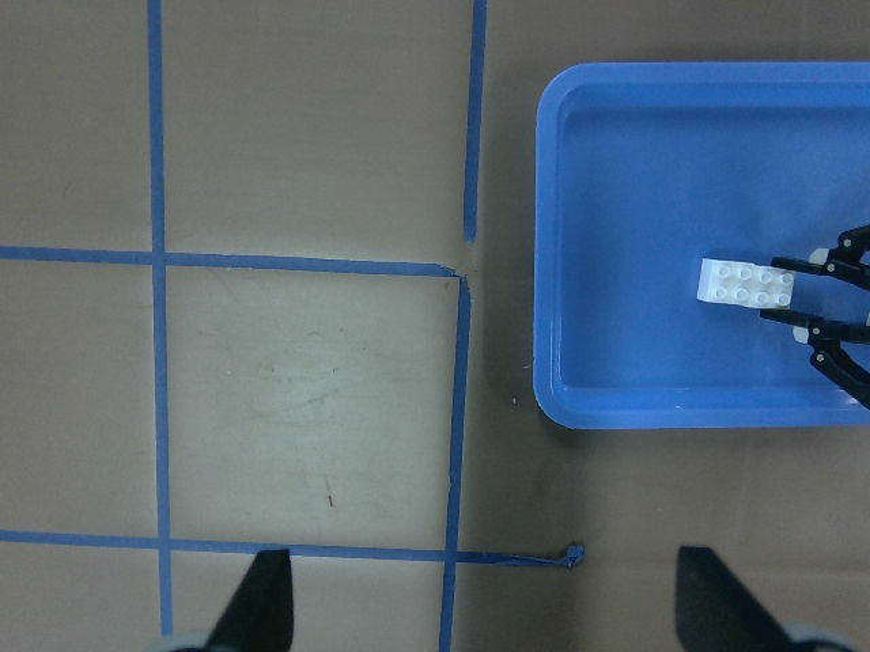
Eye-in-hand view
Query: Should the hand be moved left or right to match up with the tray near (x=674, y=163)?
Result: I'd say right.
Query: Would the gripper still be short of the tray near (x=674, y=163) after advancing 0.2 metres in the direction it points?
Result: yes
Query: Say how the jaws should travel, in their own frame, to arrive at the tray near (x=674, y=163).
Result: You'd move 0.165 metres to the right, 0.146 metres up and 0.340 metres forward.
